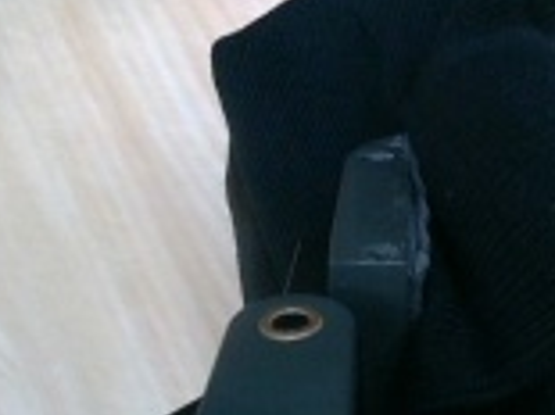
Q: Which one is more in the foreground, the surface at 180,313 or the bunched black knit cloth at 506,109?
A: The bunched black knit cloth at 506,109
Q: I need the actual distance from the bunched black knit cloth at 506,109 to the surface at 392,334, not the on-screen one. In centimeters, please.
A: 2.7 cm
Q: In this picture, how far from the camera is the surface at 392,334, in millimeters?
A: 78 mm
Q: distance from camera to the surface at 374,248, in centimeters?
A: 7.8 cm
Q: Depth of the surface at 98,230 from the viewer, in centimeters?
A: 26.8 cm
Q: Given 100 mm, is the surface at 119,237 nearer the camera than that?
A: No
